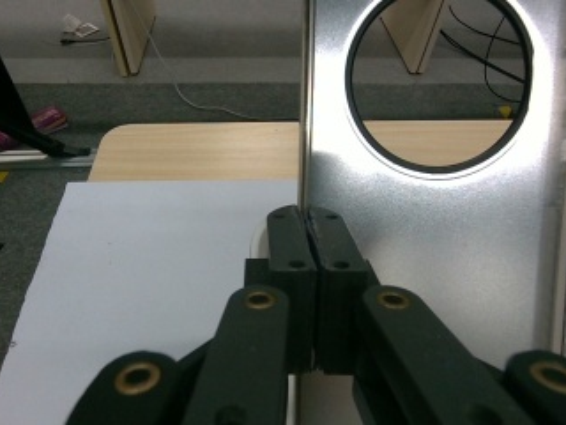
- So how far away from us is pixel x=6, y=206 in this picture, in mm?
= 1075
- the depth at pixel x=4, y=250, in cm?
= 98.3
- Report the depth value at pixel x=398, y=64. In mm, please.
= 1695
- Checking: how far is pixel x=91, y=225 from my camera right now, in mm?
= 263
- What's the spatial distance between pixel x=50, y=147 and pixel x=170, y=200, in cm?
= 110.2
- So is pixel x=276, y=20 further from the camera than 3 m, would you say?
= No
